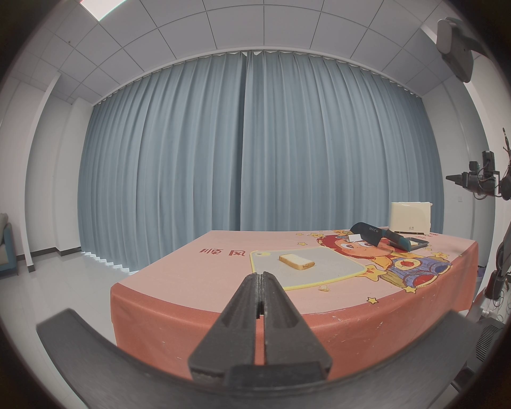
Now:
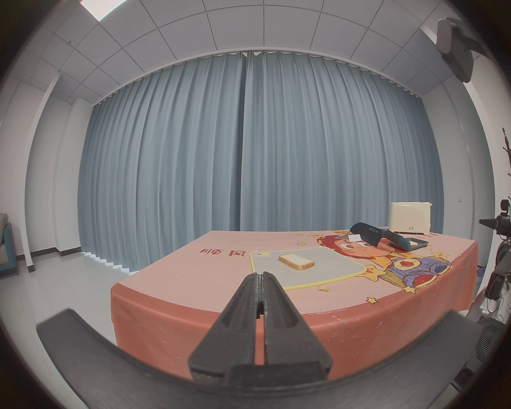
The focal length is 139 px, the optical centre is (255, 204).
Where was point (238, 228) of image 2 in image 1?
[238, 228]
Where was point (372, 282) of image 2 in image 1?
[373, 282]
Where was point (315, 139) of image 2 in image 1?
[315, 138]
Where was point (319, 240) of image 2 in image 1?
[320, 239]
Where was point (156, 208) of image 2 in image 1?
[156, 208]
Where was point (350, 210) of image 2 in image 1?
[350, 210]
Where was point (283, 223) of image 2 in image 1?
[283, 222]
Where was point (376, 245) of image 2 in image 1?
[376, 245]
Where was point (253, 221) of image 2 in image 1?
[253, 221]
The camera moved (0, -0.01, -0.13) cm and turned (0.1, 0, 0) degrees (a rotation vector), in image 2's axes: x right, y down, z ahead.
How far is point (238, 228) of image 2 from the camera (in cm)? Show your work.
Match in image 1: (238, 228)
Lens distortion: small
With the camera's turn undone = (238, 228) rotated by (-0.1, 0, 0) degrees = (238, 228)
Parallax in x = 238 - 238 = 0 px, too small to triangulate
Depth ≈ 124.4 cm
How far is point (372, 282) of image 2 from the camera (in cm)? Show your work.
Match in image 1: (373, 282)
Lens distortion: too large to triangulate
Depth ≈ 19.6 cm
